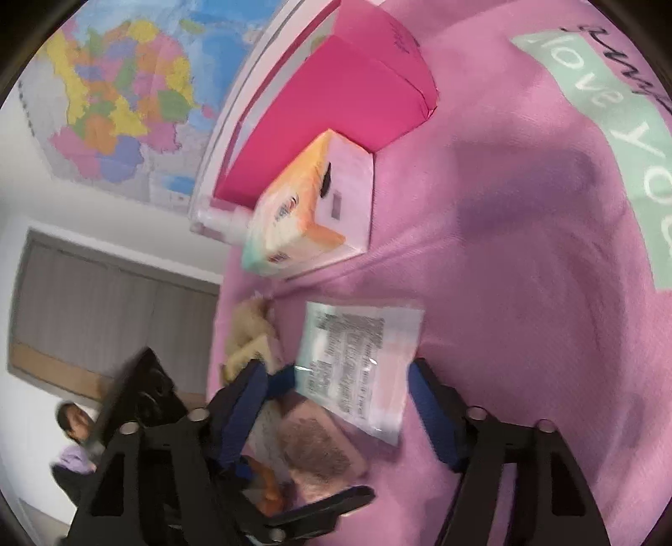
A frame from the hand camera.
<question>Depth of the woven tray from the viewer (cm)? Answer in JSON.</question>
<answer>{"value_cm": null}</answer>
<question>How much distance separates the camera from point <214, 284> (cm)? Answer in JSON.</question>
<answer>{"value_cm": 145.2}</answer>
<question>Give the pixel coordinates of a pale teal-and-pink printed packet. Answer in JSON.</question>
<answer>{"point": [357, 362]}</answer>
